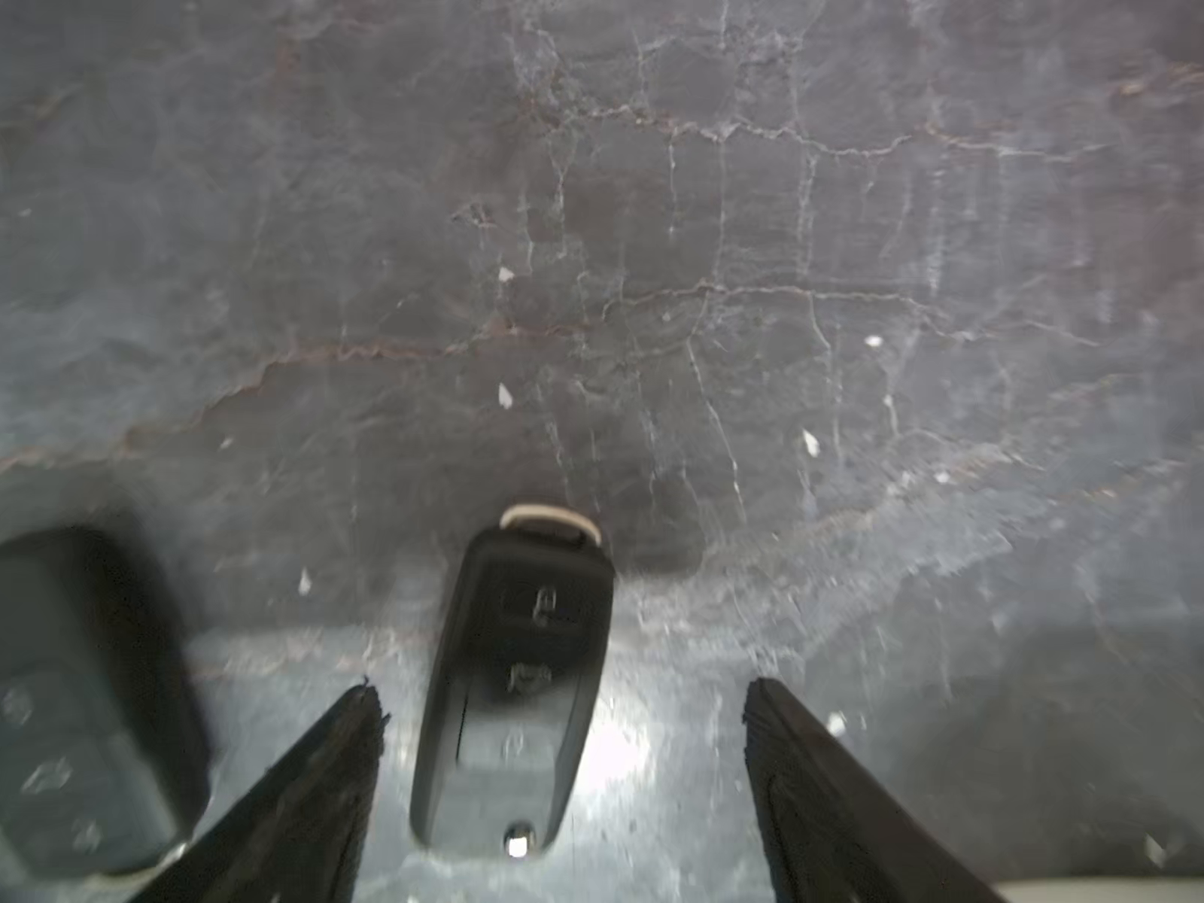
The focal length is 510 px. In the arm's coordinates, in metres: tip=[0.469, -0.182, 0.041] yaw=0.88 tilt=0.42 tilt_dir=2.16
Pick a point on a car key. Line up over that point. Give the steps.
Car key: pixel (515, 687)
Spot straight below the gripper: (560, 698)
Gap right in the image ≈ -0.009 m
Gap up in the image ≈ 0.003 m
Image right, in the arm's axes = (cos(yaw), sin(yaw)) = (cos(0.88), sin(0.88)) = (0.637, 0.771)
Image up, in the arm's axes = (-sin(yaw), cos(yaw)) = (-0.771, 0.637)
Move = gap right × image right + gap up × image up = -0.009 × (0.637, 0.771) + 0.003 × (-0.771, 0.637) = (-0.008, -0.005) m
Target = tip + move = (0.469, -0.182) + (-0.008, -0.005) = (0.461, -0.187) m
Distance to move = √((-0.008)² + (-0.005)²) = 0.009 m
Lined up before the move (within 0.02 m)? 0.009 < 0.02, so yes
